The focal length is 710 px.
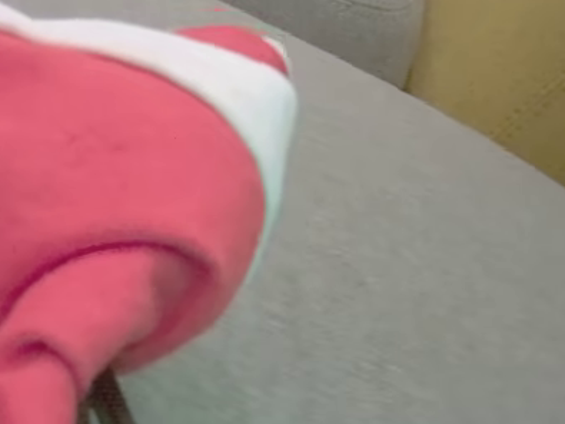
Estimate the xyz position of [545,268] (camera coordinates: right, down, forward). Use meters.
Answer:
(0.105, 0.026, 0.345)

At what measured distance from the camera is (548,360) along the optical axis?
0.978ft

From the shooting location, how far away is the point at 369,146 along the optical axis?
1.054 ft

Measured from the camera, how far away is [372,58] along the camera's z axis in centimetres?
50.9

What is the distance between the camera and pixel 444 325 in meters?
0.265

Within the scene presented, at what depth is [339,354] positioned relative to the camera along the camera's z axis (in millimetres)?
221

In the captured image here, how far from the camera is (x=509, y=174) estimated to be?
379 mm

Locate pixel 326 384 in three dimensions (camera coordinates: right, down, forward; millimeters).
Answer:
(12, 48, 210)

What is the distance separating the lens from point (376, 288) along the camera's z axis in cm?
25.5

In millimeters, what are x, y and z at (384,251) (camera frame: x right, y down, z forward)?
(33, 14, 273)

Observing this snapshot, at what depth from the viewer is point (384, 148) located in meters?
0.329

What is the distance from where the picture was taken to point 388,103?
366 mm
